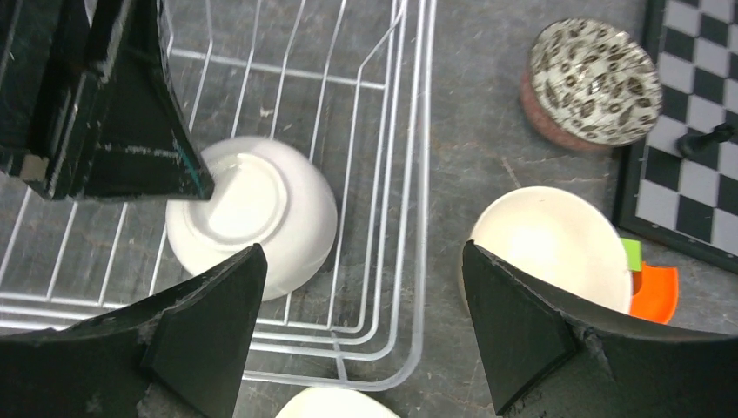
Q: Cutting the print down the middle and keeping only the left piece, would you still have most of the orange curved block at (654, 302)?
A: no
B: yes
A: A
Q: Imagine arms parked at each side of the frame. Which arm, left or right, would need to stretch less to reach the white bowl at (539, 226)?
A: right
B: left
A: A
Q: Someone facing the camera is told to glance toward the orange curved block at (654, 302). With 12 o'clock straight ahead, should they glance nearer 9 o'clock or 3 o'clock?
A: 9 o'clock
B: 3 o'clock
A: A
